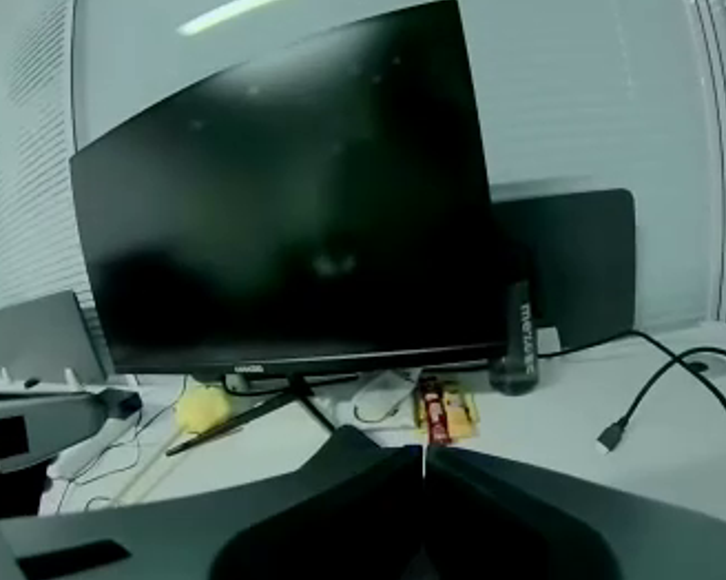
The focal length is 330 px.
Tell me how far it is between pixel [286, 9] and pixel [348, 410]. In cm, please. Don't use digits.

Sixty-three centimetres

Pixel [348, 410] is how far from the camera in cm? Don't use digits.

Forty-four centimetres

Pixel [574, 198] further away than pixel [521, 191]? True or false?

False

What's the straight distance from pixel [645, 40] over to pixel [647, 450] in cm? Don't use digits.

Sixty-one centimetres

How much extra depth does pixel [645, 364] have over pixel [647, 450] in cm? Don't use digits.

Twelve centimetres

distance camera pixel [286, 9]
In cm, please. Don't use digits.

Forty-six centimetres

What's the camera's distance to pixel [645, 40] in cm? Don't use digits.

Thirty-four centimetres

